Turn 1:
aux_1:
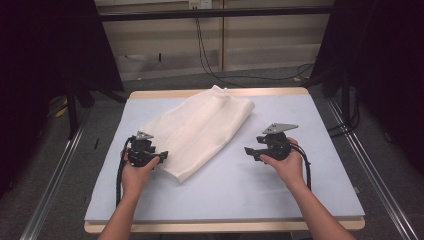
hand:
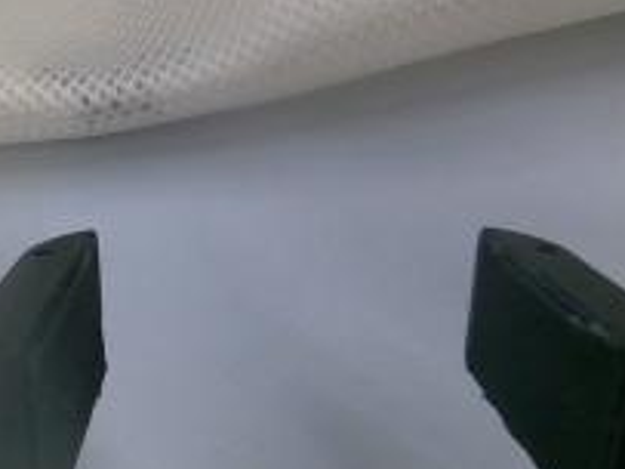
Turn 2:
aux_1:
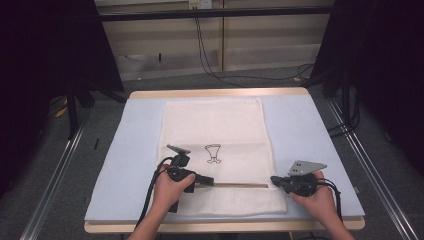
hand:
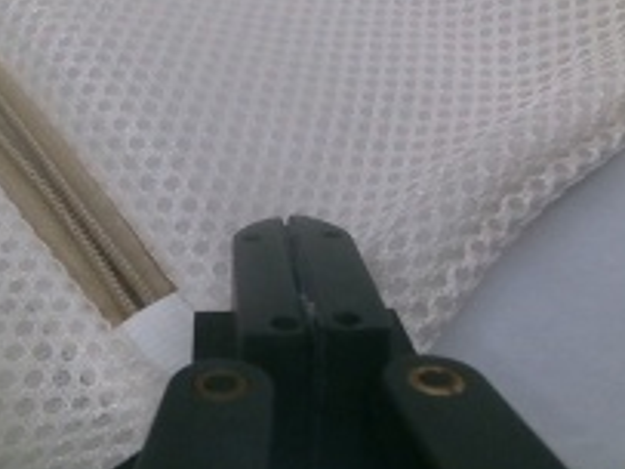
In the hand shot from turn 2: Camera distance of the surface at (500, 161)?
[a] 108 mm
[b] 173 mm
a
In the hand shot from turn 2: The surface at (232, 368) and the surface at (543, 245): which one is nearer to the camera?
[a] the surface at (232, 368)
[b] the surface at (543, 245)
a
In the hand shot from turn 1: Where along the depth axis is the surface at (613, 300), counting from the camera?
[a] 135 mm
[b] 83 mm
b
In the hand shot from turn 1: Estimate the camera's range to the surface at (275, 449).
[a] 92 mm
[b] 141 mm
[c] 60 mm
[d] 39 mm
b
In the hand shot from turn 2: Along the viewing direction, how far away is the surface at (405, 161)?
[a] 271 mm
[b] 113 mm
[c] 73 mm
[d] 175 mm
b
